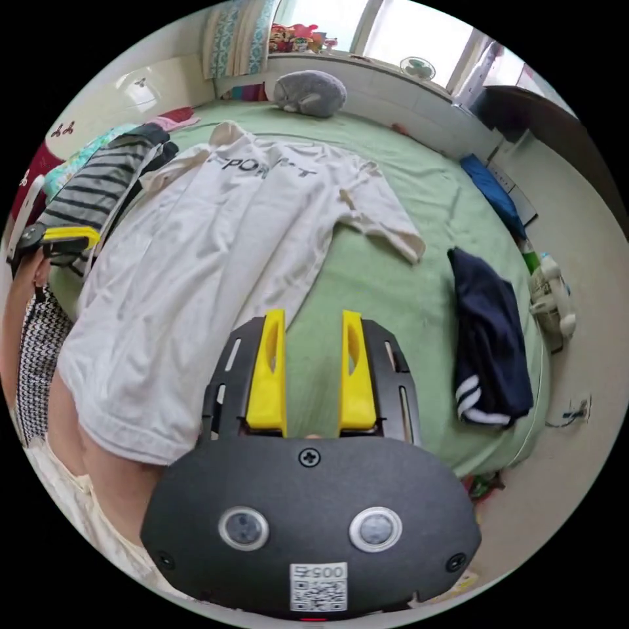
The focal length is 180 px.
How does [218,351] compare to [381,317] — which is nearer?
[218,351]

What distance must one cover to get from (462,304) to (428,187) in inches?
16.90

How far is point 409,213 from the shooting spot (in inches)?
12.06

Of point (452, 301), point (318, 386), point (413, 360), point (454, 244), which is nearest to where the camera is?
point (318, 386)

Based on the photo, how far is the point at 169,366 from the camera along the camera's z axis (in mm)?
175

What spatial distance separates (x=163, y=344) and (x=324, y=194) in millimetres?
346

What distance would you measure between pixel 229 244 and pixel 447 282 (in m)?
0.35

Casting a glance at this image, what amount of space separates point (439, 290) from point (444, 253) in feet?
0.31

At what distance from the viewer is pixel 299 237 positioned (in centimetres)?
24.3

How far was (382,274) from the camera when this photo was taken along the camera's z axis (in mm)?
241

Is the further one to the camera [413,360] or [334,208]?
[334,208]

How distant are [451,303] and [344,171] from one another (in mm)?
356

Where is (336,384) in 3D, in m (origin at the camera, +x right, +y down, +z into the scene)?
(0.021, 0.070, 0.189)

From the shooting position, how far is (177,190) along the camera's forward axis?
264 millimetres

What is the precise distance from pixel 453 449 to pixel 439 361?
142 millimetres

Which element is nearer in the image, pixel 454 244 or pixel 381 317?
pixel 381 317

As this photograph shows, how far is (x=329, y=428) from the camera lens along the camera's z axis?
17.4cm

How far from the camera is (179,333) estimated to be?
0.611ft

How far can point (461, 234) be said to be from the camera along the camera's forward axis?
13.27 inches

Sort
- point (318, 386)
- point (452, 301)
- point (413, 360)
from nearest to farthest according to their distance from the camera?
point (318, 386) < point (413, 360) < point (452, 301)

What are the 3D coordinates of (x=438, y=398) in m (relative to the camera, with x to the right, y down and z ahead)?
(0.166, 0.108, 0.206)

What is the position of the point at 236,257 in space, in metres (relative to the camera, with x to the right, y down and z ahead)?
(-0.107, -0.082, 0.224)

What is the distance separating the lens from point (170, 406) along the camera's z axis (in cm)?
16.4
